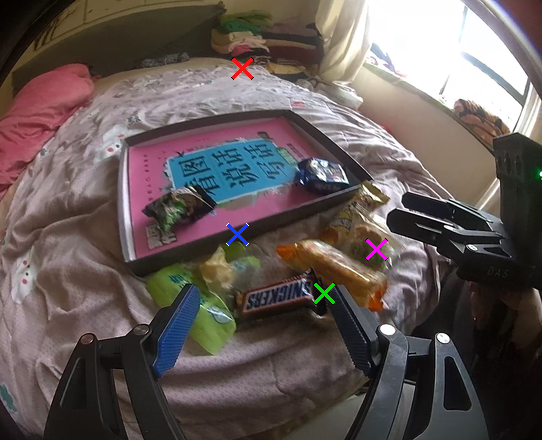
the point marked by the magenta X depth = 177 millimeters.
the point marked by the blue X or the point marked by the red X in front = The point marked by the blue X.
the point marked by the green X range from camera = 154 millimeters.
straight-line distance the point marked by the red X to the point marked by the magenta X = 1039 millimeters.
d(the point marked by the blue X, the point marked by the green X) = 90 millimeters.
